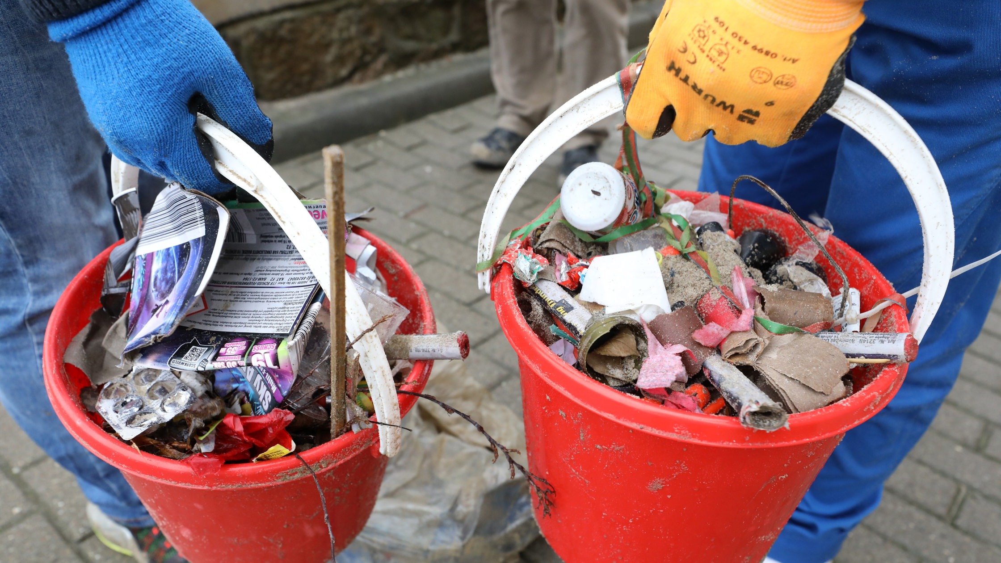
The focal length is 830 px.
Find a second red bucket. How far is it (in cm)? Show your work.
Position in the image: (679, 451)
Edge pixels: (538, 508), (904, 373)
Apparent size = √((904 - 538)² + (508 - 373)²) = 390 px
Physical size ≈ 26.3 cm
Depth = focal length × physical size / apparent size = 830 × 26.3 / 390 = 56.0 cm
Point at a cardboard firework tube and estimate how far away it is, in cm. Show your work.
Position in the image: (874, 346)
Edge pixels: (815, 334), (917, 350)
Apparent size = √((917 - 815)² + (350 - 334)²) = 103 px
Physical size ≈ 6.8 cm
Depth = focal length × physical size / apparent size = 830 × 6.8 / 103 = 54.8 cm
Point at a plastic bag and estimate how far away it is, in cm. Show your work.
Position in the image: (449, 483)
Edge pixels: (419, 561), (485, 389)
Apparent size = √((485 - 419)² + (561 - 389)²) = 184 px
Physical size ≈ 18.2 cm
Depth = focal length × physical size / apparent size = 830 × 18.2 / 184 = 82.1 cm
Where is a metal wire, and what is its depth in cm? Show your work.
Position in the image: (805, 229)
Edge pixels: (738, 176), (851, 297)
Apparent size = √((851 - 738)² + (297 - 176)²) = 166 px
Physical size ≈ 12.3 cm
Depth = focal length × physical size / apparent size = 830 × 12.3 / 166 = 61.5 cm
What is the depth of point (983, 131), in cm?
60.3
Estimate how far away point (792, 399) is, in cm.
52.7
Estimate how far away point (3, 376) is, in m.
0.729
